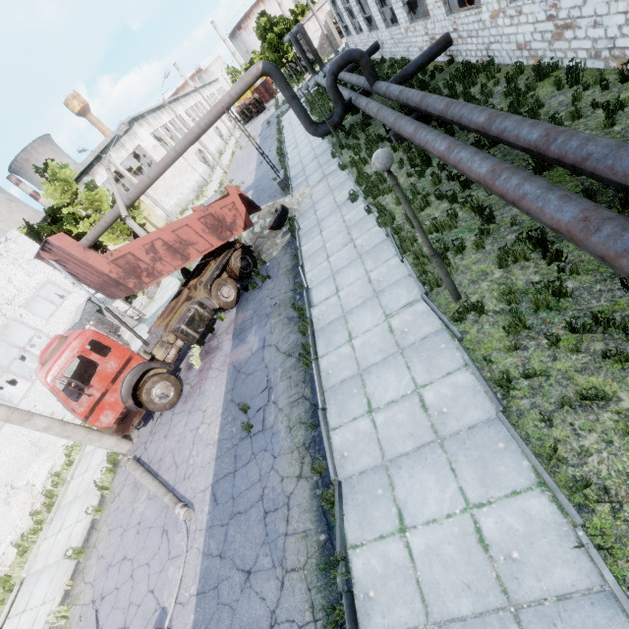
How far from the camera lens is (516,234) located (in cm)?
657

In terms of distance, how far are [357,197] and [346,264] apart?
12.2 feet

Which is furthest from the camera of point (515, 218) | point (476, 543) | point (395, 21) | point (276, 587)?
point (395, 21)

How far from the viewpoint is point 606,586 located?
127 inches

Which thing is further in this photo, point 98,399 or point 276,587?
point 98,399

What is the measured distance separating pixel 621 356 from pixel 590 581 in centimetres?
276

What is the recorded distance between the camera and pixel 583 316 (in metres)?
4.87

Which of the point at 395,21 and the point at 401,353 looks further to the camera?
the point at 395,21

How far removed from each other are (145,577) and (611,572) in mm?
8512

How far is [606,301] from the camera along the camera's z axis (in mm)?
4801

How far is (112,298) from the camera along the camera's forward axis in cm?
1208

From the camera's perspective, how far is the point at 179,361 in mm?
13094

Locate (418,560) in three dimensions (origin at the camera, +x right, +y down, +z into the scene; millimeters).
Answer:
(1415, 3361, 4293)

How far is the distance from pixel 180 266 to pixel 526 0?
43.5 feet

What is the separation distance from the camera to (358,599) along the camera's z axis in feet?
14.6

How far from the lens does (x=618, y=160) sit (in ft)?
15.3

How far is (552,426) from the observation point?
4.29 m

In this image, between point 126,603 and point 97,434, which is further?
point 97,434

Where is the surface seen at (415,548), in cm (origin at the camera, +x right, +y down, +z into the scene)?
(141, 328, 439)

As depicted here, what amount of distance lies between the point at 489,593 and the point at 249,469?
496 cm

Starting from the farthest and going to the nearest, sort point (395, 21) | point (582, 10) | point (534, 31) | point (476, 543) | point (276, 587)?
1. point (395, 21)
2. point (534, 31)
3. point (582, 10)
4. point (276, 587)
5. point (476, 543)

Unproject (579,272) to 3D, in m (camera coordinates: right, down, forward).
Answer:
(4.41, -0.70, 5.24)

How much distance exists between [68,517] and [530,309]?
15.1 meters
